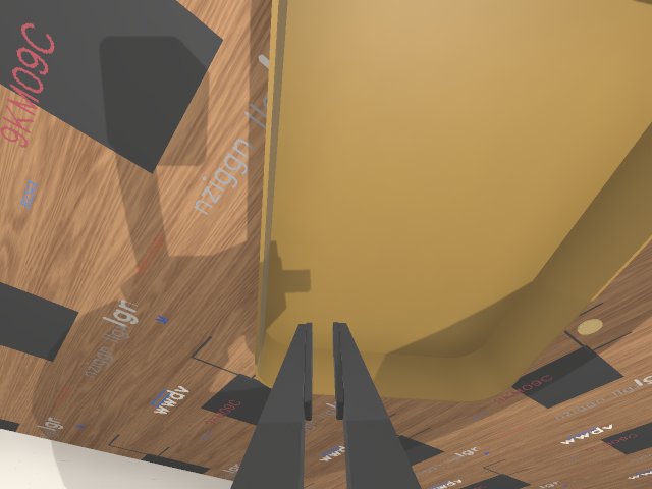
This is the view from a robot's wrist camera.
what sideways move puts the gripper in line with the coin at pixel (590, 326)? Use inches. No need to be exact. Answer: Right by 10 inches.
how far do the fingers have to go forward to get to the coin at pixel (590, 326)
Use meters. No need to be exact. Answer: ~0.11 meters.
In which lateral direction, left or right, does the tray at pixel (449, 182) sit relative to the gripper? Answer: Right.
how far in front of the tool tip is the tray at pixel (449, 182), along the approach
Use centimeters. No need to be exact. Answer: ~11 centimeters.
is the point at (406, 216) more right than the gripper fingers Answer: Yes.
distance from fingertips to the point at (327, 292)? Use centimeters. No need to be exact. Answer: ~14 centimeters.
